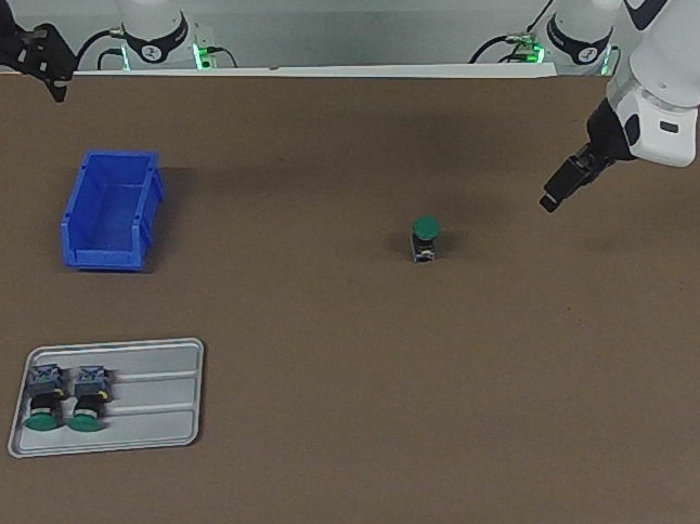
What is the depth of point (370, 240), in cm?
103.5
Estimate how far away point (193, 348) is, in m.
0.92
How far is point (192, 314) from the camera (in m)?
0.96
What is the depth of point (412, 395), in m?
0.90
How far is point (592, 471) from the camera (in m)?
0.84
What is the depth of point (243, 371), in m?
0.91
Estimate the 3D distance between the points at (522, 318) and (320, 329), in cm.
29.3
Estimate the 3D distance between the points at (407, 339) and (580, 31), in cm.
70.5
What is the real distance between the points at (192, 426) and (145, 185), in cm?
36.8
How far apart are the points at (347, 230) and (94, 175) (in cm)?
40.3
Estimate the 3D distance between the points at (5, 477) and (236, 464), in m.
0.28
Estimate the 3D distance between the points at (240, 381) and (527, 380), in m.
0.39
